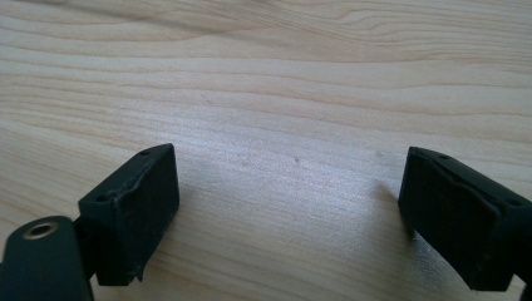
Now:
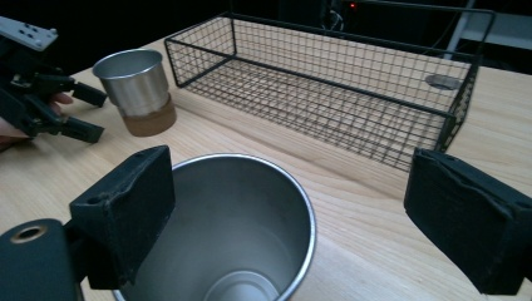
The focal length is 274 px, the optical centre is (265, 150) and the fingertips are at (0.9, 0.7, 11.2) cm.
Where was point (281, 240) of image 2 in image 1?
out of view
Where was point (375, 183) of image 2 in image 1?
[181, 16]
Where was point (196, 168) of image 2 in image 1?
out of view
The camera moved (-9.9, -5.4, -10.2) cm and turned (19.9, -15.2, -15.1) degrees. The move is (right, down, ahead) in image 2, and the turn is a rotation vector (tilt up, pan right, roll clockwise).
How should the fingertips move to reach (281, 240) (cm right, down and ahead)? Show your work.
Match in image 1: out of view, so can't triangulate
Estimated depth ~ 16.8 cm
Right of the camera = (x - centre x) * depth / focal length = (281 - 265) * 16.8 / 274 = 1.0 cm
Down from the camera = (y - centre y) * depth / focal length = (240 - 150) * 16.8 / 274 = 5.5 cm
Offset = (right, down, depth) - fingertips = (1.0, 5.5, 16.8) - (0.9, 0.7, 11.2) = (0.1, 4.8, 5.6) cm
Between the fingers? no
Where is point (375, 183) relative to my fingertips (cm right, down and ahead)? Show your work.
Match in image 1: (181, 16)
Lens distortion: small
Without the rotation = (181, 16) rotated by (-19.9, 15.2, 15.1) degrees = (282, 116)
Disparity in x = 282 - 375 = -93 px
Pixels from centre = 282 - 265 = 17 px
Depth = (focal length * move right - pixels from centre * move ahead) / disparity = (274 * (-9.9) - 17 * (-10.2)) / (-93) = (-2712.6 - (-173.4)) / (-93) = -2539.2 / (-93) = 27.3 cm
Right of the camera ~ 11.1 cm
Down from the camera ~ 3.4 cm
Offset = (right, down, depth) - fingertips = (11.1, 3.4, 27.3) - (0.9, 0.7, 11.2) = (10.2, 2.7, 16.1) cm
Between the fingers? no
